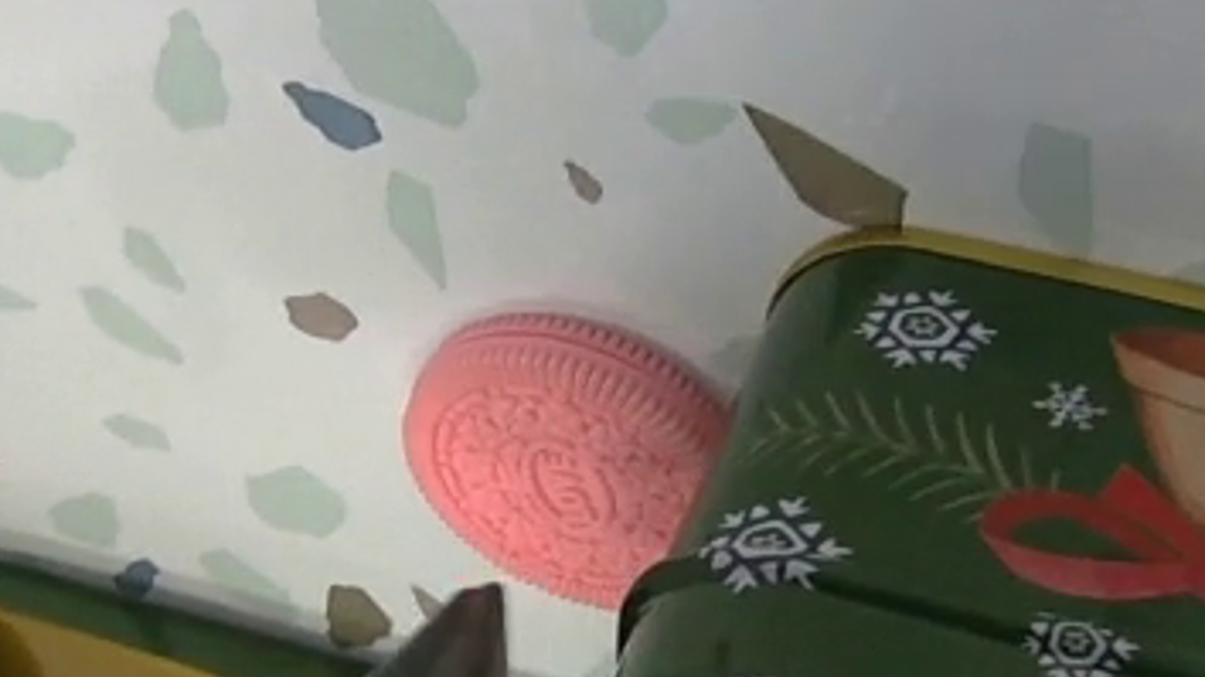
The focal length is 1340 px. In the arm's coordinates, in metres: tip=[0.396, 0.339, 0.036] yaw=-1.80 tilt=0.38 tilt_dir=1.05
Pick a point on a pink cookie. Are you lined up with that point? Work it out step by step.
Pink cookie: at (559, 437)
Spot straight below the gripper: (673, 509)
Gap right in the picture ≈ -0.015 m
Gap up in the picture ≈ 0.006 m
Picture right, in the arm's axes = (cos(yaw), sin(yaw)) = (cos(-1.80), sin(-1.80)) = (-0.227, -0.974)
Picture up, in the arm's axes = (-sin(yaw), cos(yaw)) = (0.974, -0.227)
Move = gap right × picture right + gap up × picture up = -0.015 × (-0.227, -0.974) + 0.006 × (0.974, -0.227) = (0.009, 0.013) m
Goal = tip + move = (0.396, 0.339) + (0.009, 0.013) = (0.405, 0.352) m
Length of the move = √(0.009² + 0.013²) = 0.016 m
Lined up (within 0.02 m)? 0.016 < 0.02, so yes
